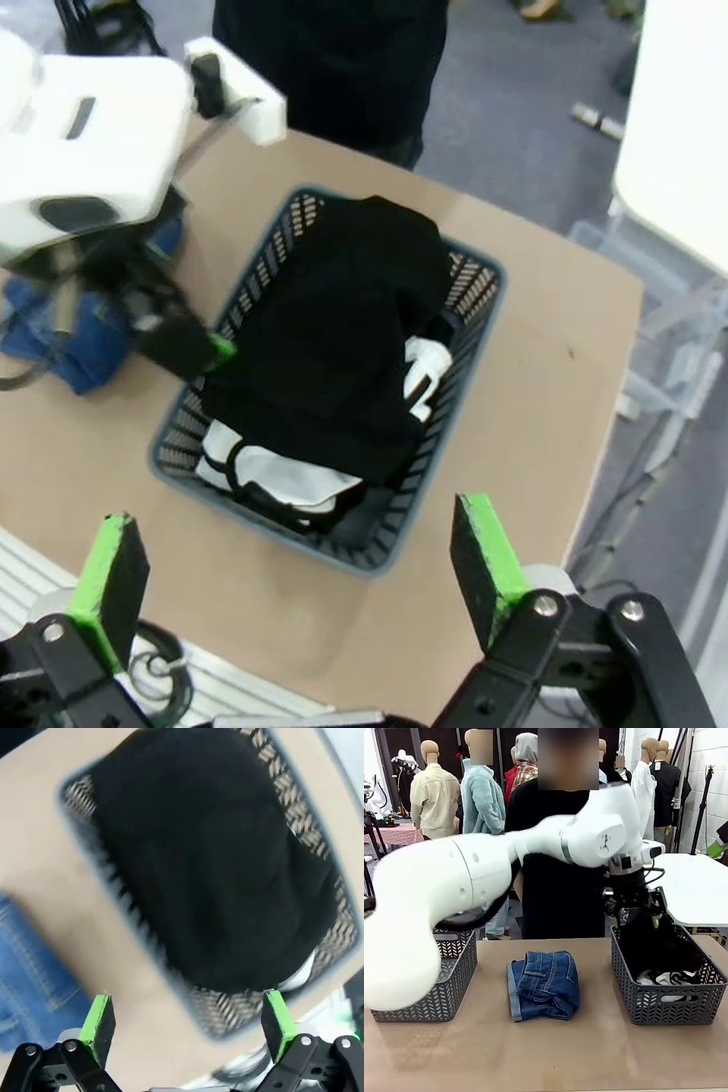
shallower of the surface at x=0, y=98 and the surface at x=400, y=171 ... The surface at x=0, y=98
depth gap the surface at x=590, y=579 vs the surface at x=431, y=275 ... 37.8 inches
range delta the surface at x=565, y=455 minus the surface at x=220, y=322 ... 4.4 inches
the surface at x=36, y=147 depth value ... 6.1 inches
the surface at x=565, y=455 to the surface at x=0, y=98 straight line ... 23.1 inches
